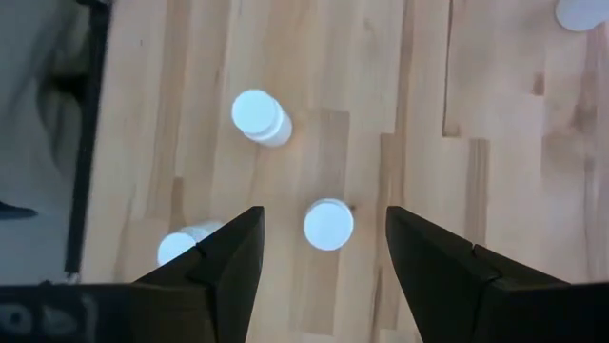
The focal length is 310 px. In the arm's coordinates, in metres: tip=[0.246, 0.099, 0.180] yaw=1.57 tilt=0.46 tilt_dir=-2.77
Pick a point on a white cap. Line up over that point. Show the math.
White cap: at (328, 219)
Spot straight below the gripper: (347, 205)
Offset right in the image ≈ -0.014 m
Offset up in the image ≈ -0.010 m
Image right, in the arm's axes = (cos(yaw), sin(yaw)) = (cos(1.57), sin(1.57)) = (0.001, 1.000)
Image up, in the arm's axes = (-sin(yaw), cos(yaw)) = (-1.000, 0.001)
Move = offset right × image right + offset up × image up = -0.014 × (0.001, 1.000) + (-0.010) × (-1.000, 0.001) = (0.010, -0.014) m
Target = tip + move = (0.246, 0.099) + (0.010, -0.014) = (0.256, 0.085) m
Distance to move = √(0.010² + (-0.014)²) = 0.017 m
Lined up to begin with (within 0.02 m)? 0.017 < 0.02, so yes
